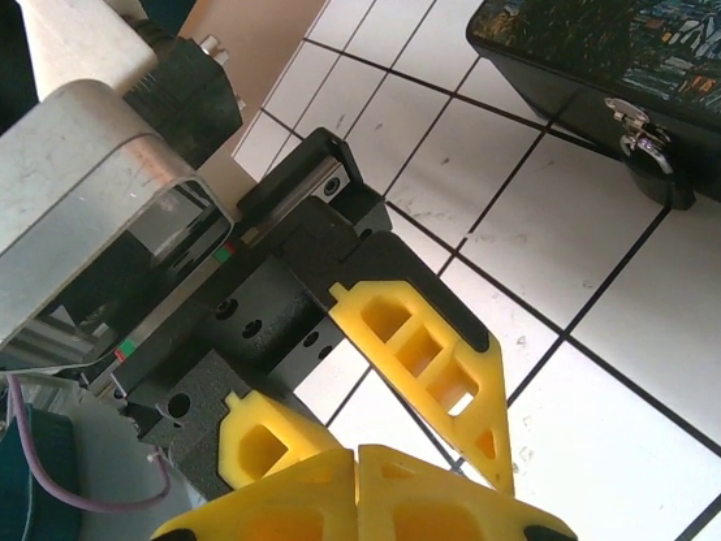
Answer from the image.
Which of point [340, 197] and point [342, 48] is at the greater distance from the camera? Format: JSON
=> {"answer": "point [342, 48]"}
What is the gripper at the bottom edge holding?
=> It doesn't appear to be holding anything; its yellow fingertips are closed together.
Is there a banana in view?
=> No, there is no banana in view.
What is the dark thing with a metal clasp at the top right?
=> It is a box with a colourful painted-looking picture on its lid.
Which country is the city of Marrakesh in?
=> Marrakesh is in Morocco.
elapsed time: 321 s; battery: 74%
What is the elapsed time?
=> 321 s
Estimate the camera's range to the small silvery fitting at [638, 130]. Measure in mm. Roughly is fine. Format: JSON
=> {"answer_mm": 233}
